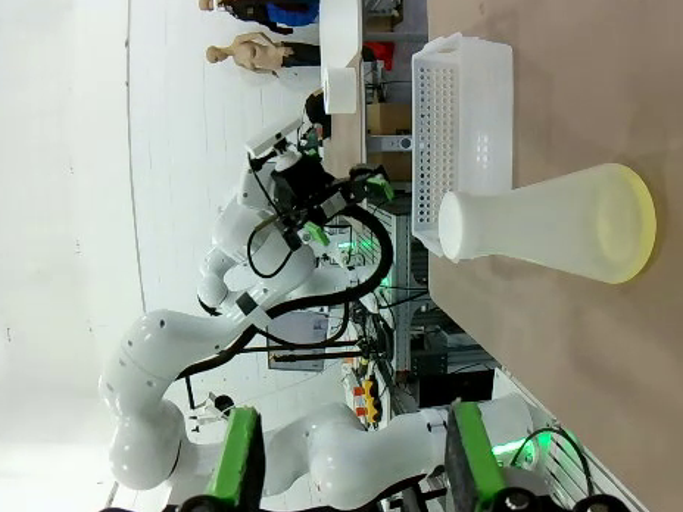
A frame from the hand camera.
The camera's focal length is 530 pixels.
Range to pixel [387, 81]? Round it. 416 cm or so.
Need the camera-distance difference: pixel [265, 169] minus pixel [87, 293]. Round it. Something like -340 cm.
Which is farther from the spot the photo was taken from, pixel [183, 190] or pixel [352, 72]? Pixel [183, 190], it's more distant.
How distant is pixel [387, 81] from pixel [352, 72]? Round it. I get 266 cm.
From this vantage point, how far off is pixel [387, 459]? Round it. About 79 cm.
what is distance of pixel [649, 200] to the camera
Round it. 39 cm.
